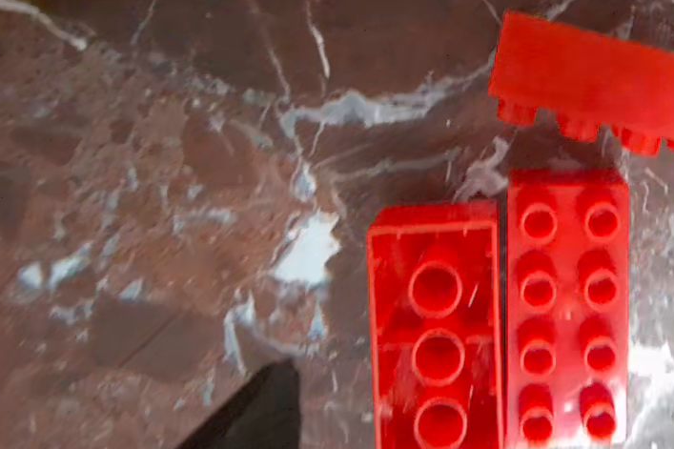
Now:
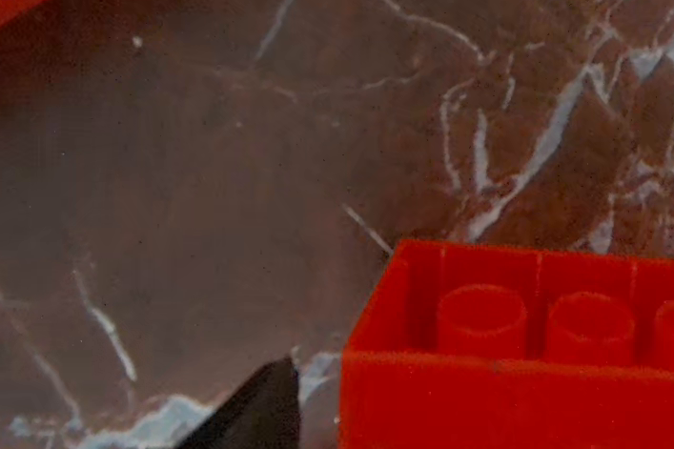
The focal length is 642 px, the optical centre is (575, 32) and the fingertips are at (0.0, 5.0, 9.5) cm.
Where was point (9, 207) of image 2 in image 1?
out of view
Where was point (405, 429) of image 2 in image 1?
[532, 57]
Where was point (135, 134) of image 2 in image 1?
out of view
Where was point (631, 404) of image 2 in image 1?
[652, 68]
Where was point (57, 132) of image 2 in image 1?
out of view
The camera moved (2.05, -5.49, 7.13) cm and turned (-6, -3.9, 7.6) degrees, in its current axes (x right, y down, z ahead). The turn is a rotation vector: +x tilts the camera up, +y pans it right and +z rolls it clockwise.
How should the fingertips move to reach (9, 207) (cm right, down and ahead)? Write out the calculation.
Match in image 1: out of view, so can't triangulate
Depth: about 10.5 cm
Right of the camera: about -9.3 cm
Down from the camera: about 2.7 cm
Offset = (right, down, depth) - fingertips = (-9.3, 2.7, 10.5) - (0.0, 5.0, 9.5) = (-9.3, -2.3, 1.0) cm
Between the fingers? no
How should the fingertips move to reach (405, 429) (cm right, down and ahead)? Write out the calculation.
Match in image 1: (532, 57)
Lens distortion: small
With the camera's turn undone = (532, 57) rotated by (6, 3.9, -7.6) degrees = (575, -8)
Disparity in y = -8 - 429 = -437 px
Pixels from centre = -8 - 32 = -40 px
Depth = (focal length * move down - pixels from centre * move ahead) / disparity = (642 * (-5.49) - (-40) * 7.13) / (-437) = (-3524.58 - (-285.2)) / (-437) = -3239.38 / (-437) = 7.4 cm
Right of the camera: about -2.0 cm
Down from the camera: about 4.3 cm
Offset = (right, down, depth) - fingertips = (-2.0, 4.3, 7.4) - (0.0, 5.0, 9.5) = (-2.0, -0.7, -2.1) cm
Between the fingers? maybe
